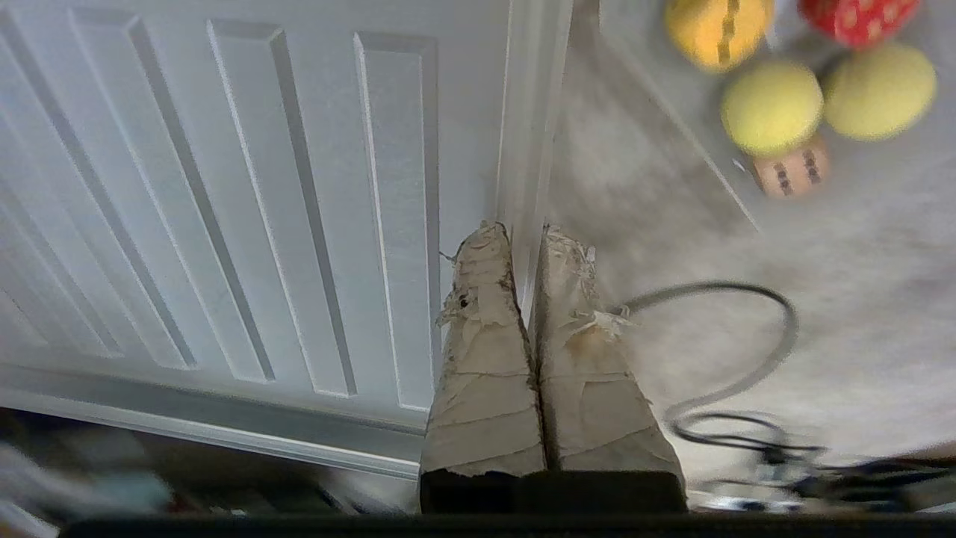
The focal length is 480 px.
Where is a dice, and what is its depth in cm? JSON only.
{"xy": [793, 167], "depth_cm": 39.2}
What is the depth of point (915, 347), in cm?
62.0
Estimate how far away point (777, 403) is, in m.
0.714
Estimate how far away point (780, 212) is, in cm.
45.7
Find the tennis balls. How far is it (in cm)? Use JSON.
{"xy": [772, 109], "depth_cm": 33.7}
